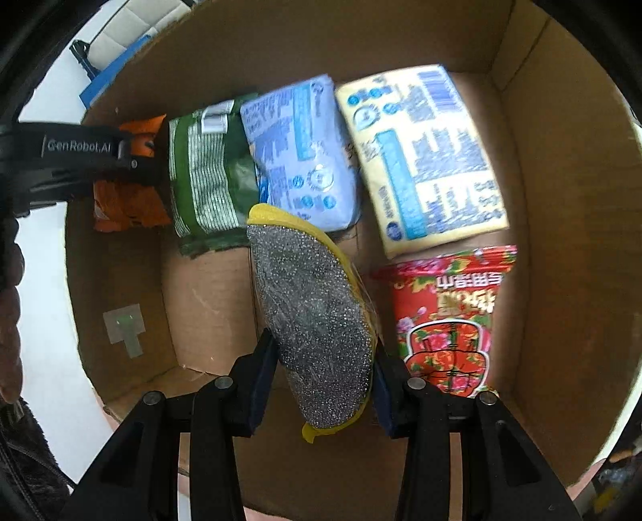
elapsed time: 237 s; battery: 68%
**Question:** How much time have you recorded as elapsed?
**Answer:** 237 s

**Question:** If I'm looking through this camera, how far away is the orange pack located at <128, 200>?
**Answer:** About 9.9 centimetres.

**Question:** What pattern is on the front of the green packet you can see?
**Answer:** It has thin green and white stripes.

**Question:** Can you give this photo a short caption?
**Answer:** Gripper above packets in a cardboard box

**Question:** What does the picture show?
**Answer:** My gripper is over an open cardboard box that holds several colourful packets and a sparkly grey item with yellow edging.

